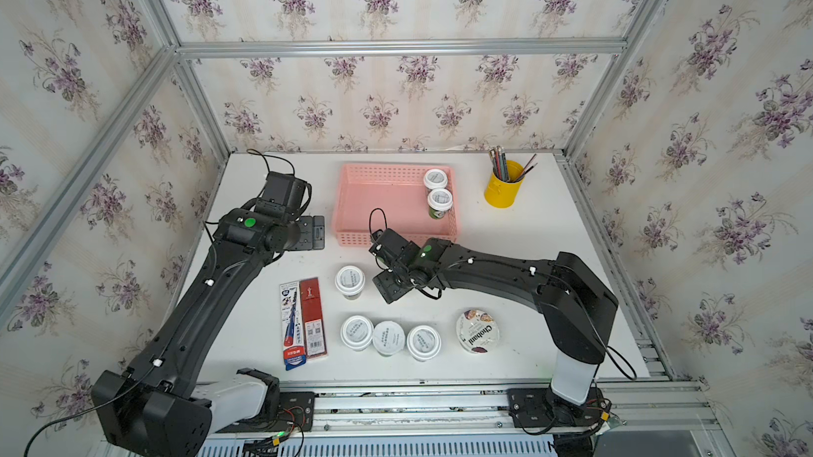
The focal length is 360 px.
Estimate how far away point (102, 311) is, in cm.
74.2
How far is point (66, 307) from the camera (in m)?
0.652
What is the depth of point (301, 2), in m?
0.898
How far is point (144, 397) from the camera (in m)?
0.432
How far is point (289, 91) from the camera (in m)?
1.094
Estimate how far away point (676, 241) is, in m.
0.850
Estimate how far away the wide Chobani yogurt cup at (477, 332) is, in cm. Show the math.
Physical size ≈ 9.5 cm
Opposite edges: (477, 309), (477, 354)
Apparent size = 354 - 309 = 45 px
Distance = focal length × physical size / apparent size = 360 × 9.5 / 45 = 76.0 cm
